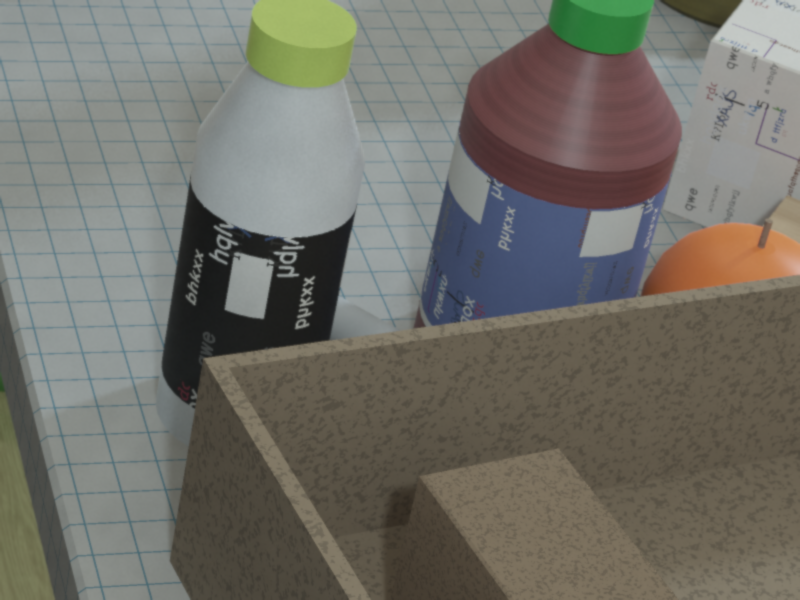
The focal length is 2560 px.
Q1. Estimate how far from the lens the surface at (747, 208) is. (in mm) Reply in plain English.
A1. 930 mm from the camera.

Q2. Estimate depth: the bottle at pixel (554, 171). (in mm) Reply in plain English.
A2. 775 mm.

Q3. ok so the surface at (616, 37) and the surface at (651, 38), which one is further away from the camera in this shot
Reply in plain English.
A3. the surface at (651, 38)

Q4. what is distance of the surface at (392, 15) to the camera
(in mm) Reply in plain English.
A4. Somewhere near 1028 mm.

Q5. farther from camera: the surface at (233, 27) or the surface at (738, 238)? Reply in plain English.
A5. That's the surface at (233, 27).

